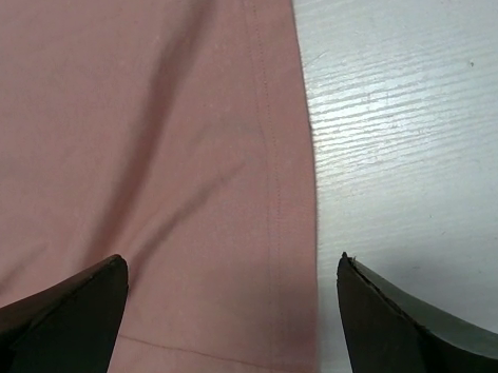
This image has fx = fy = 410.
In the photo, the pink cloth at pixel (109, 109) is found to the left of the gripper.
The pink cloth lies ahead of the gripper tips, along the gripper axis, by 13.2 cm.
